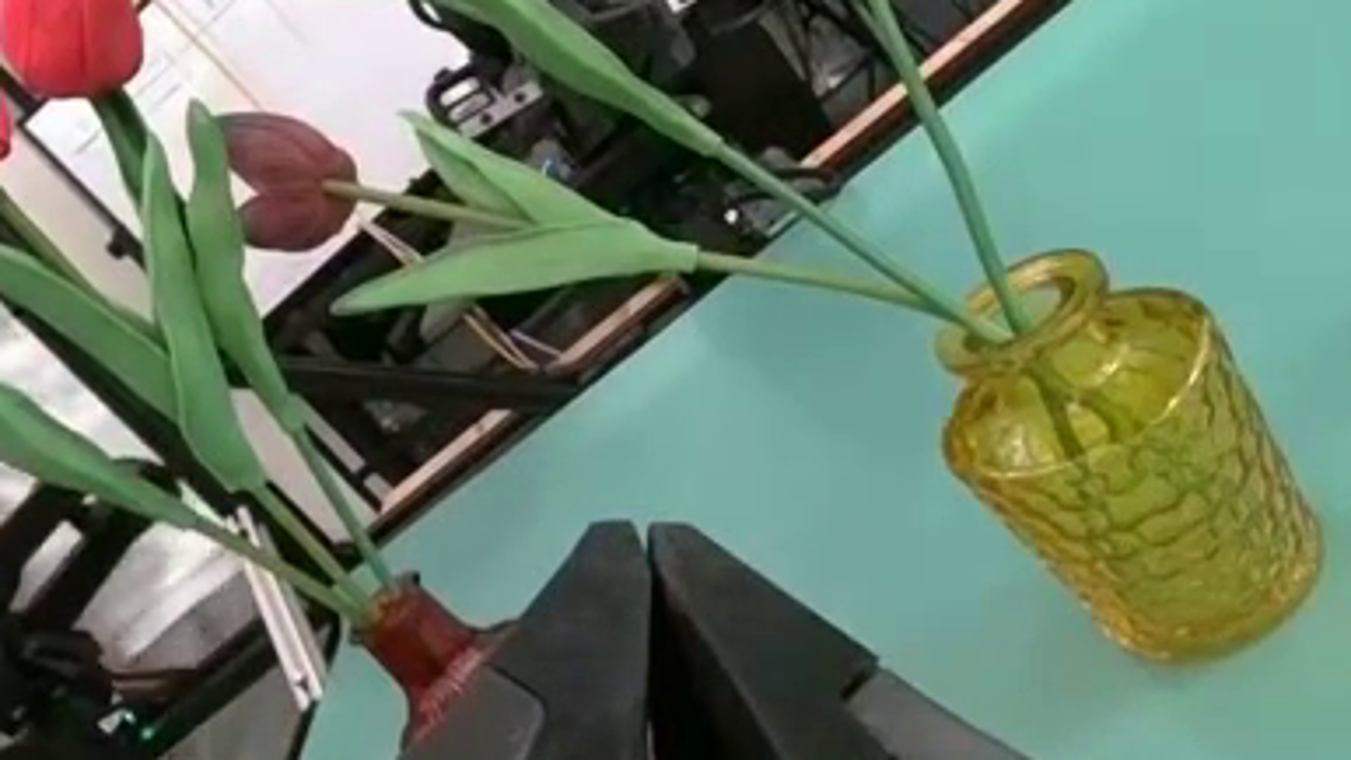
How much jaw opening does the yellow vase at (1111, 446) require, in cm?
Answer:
Somewhere near 6.3 centimetres.
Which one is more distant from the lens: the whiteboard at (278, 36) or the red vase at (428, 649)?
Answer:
I think the whiteboard.
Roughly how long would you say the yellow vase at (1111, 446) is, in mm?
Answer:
Approximately 97 millimetres.
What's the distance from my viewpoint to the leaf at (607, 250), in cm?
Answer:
I'd estimate 31.7 centimetres.
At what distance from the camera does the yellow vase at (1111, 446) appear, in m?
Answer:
The yellow vase at (1111, 446) sits about 0.260 metres away.
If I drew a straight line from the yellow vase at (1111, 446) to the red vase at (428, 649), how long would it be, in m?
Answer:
Best guess: 0.199 metres.
